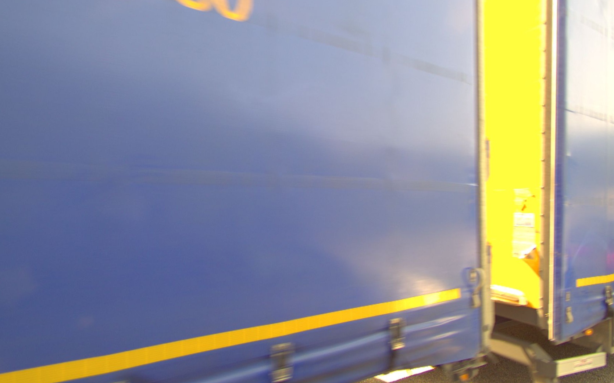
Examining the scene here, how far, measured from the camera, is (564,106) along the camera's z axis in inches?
107

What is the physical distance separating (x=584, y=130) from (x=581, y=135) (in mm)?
42

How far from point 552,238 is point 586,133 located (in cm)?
85

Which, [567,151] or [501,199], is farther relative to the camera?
[567,151]

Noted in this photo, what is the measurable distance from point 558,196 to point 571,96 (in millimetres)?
747

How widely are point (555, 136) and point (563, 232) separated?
0.72m

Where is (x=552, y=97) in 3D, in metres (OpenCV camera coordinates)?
(2.07, -0.72, 2.80)

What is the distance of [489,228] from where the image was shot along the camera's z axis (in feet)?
6.72

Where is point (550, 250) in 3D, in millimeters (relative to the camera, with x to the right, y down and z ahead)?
(2024, 452, 2716)

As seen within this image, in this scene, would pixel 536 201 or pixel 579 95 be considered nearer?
pixel 579 95

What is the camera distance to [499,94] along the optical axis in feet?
7.00

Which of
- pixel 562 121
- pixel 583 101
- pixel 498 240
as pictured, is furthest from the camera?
pixel 562 121

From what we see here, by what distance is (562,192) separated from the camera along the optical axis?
2.69 meters

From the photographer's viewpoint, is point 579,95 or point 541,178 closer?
point 579,95

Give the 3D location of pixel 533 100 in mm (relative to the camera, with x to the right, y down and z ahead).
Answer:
(2007, -733, 2939)

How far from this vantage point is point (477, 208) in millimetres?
2004

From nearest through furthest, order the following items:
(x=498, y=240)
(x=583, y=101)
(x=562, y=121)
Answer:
(x=498, y=240) < (x=583, y=101) < (x=562, y=121)

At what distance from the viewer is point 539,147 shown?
2.86m

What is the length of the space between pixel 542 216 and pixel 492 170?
1.14 m

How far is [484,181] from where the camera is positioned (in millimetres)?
2045

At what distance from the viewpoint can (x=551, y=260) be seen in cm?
273

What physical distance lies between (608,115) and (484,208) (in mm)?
1513

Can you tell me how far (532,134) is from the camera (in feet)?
9.52
